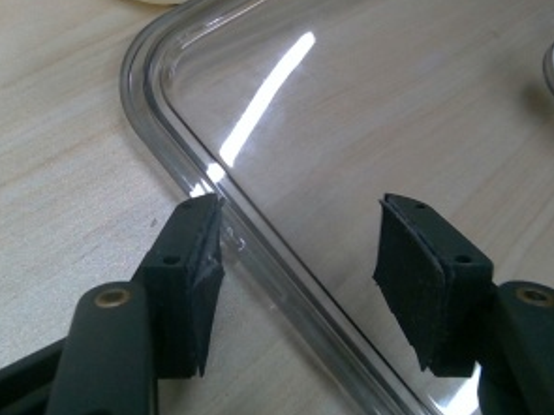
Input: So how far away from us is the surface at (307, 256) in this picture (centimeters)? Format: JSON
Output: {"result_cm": 12.1}
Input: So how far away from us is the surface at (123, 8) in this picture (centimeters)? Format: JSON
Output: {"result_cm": 13.5}
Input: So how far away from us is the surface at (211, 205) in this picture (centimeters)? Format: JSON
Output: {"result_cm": 9.1}
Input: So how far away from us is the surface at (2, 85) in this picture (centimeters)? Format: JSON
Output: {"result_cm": 11.4}
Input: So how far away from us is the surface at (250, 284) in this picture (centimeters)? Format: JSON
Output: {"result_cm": 11.3}
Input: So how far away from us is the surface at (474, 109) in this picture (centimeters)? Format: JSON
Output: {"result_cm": 16.6}
